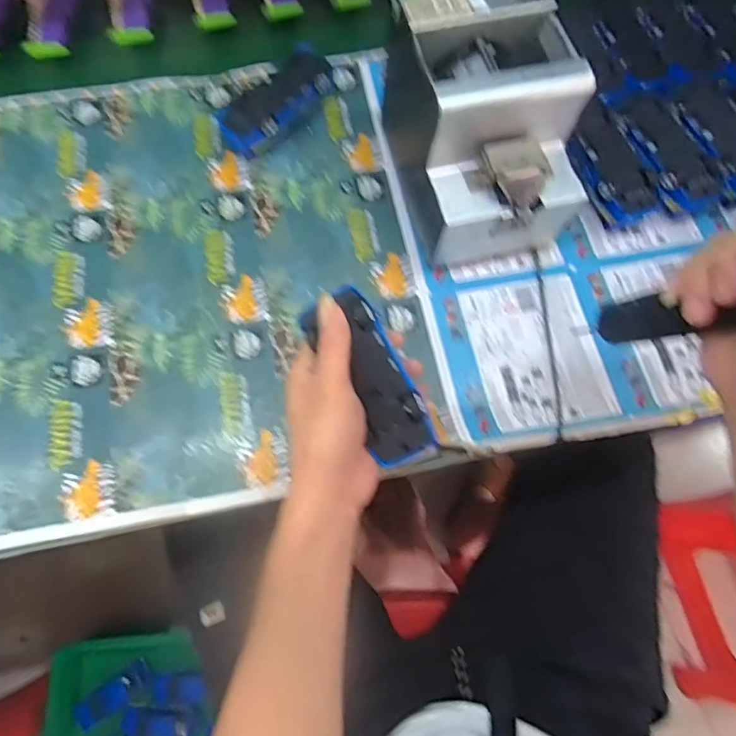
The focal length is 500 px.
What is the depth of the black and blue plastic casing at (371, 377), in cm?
35.1
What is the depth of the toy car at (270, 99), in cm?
51.9
